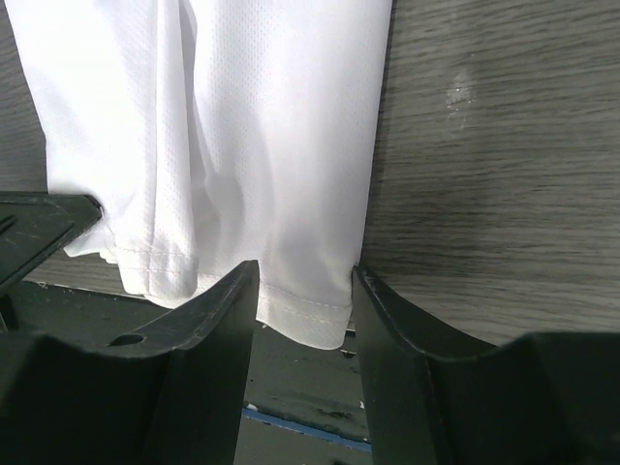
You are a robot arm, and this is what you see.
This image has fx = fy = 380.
Question: Which one's further back, the spot at (265, 440) or the spot at (362, 404)? Tell me briefly.
Answer: The spot at (265, 440).

Question: Which one's further back, the spot at (505, 438) or the spot at (76, 55)? Tell me briefly.
Answer: The spot at (76, 55).

Question: Which one's further back, the spot at (11, 166) or the spot at (519, 47)? Tell me briefly.
Answer: The spot at (11, 166).

Question: 560 mm — is the spot at (126, 310) closer than that to the camera? (yes/no)
Answer: yes

